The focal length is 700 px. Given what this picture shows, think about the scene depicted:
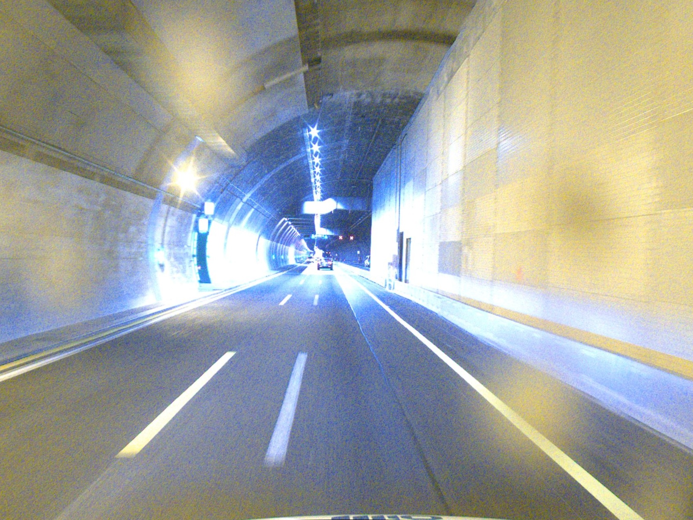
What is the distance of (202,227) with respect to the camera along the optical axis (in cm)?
3126

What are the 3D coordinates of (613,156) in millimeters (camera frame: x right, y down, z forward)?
(3698, -1370, 9673)

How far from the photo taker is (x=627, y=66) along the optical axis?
30.5ft

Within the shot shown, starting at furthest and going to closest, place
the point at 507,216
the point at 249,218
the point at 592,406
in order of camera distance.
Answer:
the point at 249,218 > the point at 507,216 > the point at 592,406

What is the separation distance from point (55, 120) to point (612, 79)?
943 cm

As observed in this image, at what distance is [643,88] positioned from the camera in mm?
8800

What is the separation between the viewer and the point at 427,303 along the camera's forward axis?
71.7ft

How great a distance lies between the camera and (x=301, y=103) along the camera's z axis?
26.3m

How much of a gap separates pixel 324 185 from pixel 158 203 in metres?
42.6

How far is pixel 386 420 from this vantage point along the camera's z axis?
21.8 ft

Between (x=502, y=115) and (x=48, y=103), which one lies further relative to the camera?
(x=502, y=115)

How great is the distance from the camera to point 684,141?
775 cm

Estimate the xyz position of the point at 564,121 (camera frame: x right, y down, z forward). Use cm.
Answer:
(367, -222, 1175)

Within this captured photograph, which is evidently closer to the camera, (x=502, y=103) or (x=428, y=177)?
(x=502, y=103)

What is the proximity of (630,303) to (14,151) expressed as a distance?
9.83 meters

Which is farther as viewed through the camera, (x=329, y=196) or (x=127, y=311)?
(x=329, y=196)

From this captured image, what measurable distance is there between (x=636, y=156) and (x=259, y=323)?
394 inches

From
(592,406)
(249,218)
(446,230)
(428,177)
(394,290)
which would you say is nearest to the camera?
(592,406)

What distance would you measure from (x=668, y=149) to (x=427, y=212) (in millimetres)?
19636

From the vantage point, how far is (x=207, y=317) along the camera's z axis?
1780 cm

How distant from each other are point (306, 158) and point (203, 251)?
35.8 ft

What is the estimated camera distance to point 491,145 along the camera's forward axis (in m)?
17.1

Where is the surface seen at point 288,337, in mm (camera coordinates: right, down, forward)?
(-1129, 1428, 13563)
